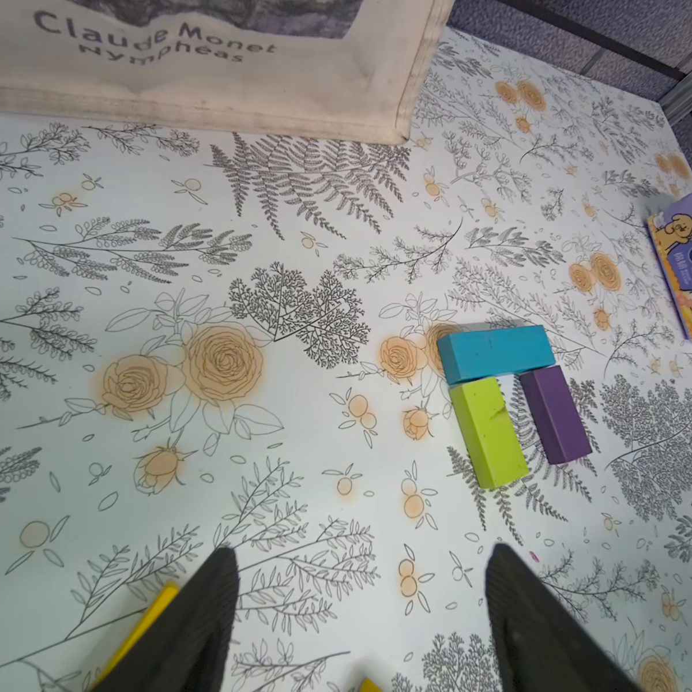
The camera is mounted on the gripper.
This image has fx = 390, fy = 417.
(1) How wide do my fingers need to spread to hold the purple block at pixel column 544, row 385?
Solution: approximately 3.1 cm
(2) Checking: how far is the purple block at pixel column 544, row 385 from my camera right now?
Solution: approximately 27.0 cm
